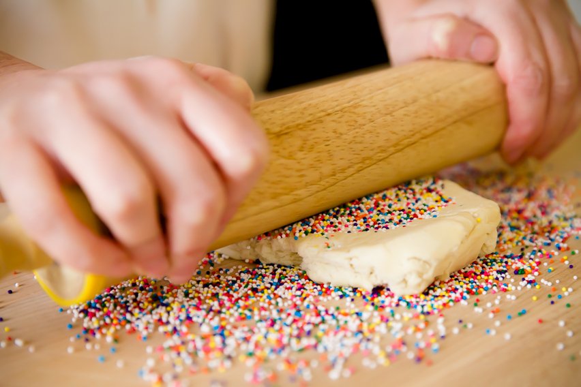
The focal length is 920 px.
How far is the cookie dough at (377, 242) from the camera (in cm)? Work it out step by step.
Opposite edges: (219, 251), (499, 207)
Real size ~ 11.6 cm
Apparent size = sqrt((499 - 219)**2 + (251 - 207)**2) = 283 px
Distance = focal length * real size / apparent size = 920 * 11.6 / 283 = 37.7 cm
